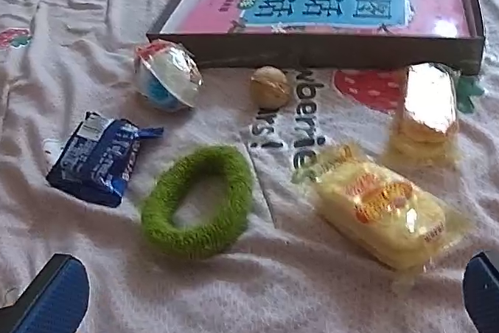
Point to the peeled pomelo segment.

I can't answer that: there isn't a peeled pomelo segment in the photo.

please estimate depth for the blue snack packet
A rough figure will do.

301 mm, roughly.

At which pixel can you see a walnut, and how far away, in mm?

267,86, 345 mm

